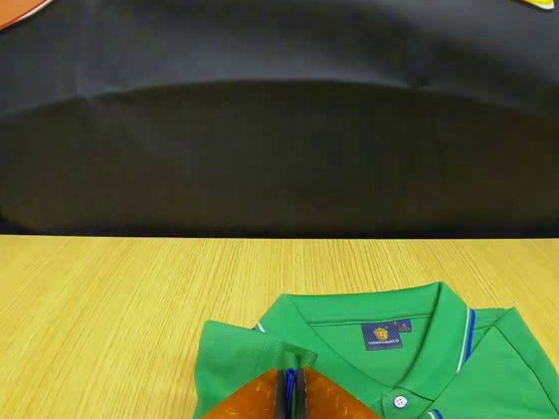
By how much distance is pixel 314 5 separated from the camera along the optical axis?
219 mm

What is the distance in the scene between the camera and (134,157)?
0.29 m

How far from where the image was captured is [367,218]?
12.49 inches

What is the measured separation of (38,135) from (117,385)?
291 mm

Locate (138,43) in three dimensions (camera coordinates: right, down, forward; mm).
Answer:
(-129, -177, 239)

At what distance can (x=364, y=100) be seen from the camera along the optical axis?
255mm

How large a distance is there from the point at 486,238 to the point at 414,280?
0.15 m

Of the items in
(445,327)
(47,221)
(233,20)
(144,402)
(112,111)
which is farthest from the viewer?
(47,221)

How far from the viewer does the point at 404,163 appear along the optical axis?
0.935ft

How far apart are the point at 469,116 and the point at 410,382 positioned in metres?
0.26

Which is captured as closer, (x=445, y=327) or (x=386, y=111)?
(x=445, y=327)

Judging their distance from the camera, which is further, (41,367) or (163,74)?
(163,74)

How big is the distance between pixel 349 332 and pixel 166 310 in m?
0.14

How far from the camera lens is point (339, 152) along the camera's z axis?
0.28m

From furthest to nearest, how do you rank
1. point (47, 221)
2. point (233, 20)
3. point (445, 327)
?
point (47, 221) → point (233, 20) → point (445, 327)

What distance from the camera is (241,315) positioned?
225 mm

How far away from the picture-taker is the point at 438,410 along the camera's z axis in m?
0.13

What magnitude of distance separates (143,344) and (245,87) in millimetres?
242

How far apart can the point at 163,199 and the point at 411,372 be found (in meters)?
0.28

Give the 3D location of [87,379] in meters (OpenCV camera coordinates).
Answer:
(-0.132, 0.124, 0.160)

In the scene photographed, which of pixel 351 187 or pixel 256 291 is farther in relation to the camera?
pixel 351 187

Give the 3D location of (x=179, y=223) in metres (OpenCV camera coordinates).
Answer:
(-0.104, 0.015, 0.323)

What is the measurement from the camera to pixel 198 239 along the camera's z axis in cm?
31.7
